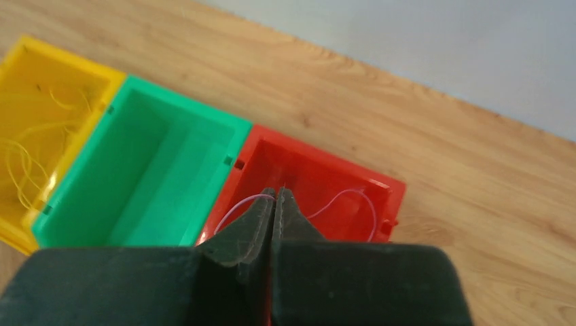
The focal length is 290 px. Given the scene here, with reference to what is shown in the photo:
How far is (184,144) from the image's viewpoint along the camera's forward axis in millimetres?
304

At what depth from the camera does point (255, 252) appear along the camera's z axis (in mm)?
71

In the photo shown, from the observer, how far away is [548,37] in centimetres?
20.3

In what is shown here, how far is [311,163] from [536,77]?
19.8cm

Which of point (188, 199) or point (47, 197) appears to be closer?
point (47, 197)

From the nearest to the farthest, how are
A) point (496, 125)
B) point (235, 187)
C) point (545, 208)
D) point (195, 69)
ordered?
point (235, 187), point (545, 208), point (496, 125), point (195, 69)

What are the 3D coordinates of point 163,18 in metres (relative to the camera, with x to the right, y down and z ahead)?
(-0.151, -0.177, 0.358)

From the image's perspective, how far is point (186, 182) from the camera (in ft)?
0.964

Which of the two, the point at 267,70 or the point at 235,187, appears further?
the point at 267,70

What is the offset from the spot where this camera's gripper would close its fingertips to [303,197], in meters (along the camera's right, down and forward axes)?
(0.023, 0.016, 0.130)

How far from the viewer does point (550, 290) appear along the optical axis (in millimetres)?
244

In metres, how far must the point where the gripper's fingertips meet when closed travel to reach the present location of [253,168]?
0.082

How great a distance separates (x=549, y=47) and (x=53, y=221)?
38.8 cm

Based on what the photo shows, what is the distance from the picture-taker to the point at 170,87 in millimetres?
330

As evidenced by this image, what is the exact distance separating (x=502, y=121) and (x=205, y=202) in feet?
0.961

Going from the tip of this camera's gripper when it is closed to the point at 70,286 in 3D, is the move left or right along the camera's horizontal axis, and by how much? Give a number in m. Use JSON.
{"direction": "left", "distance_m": 0.017}

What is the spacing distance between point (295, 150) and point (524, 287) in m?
0.230

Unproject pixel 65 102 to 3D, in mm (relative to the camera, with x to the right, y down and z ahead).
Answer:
(-238, -64, 312)

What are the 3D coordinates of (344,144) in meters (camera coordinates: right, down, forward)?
(0.060, -0.017, 0.294)

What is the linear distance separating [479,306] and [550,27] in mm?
220

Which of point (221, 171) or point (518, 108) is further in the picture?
point (518, 108)

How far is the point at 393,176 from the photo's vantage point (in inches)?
11.08

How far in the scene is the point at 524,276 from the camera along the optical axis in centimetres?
24.9

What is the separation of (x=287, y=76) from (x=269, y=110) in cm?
4.5

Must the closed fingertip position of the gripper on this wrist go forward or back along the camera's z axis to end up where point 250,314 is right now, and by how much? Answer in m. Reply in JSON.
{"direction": "back", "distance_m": 0.082}

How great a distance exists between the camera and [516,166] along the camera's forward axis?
0.898 feet

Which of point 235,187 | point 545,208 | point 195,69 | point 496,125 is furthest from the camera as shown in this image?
point 195,69
